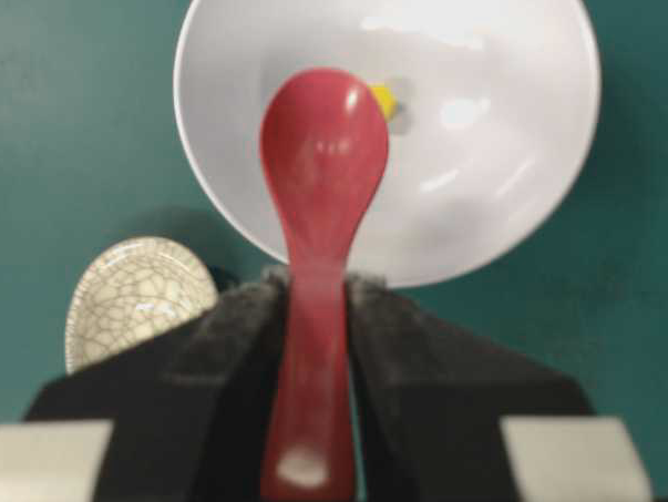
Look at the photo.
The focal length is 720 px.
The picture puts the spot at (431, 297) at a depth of 0.314 meters.
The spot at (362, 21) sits 0.311 meters from the camera.
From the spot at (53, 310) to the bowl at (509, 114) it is 0.216 meters.
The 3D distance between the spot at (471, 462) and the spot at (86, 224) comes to 0.283 meters.
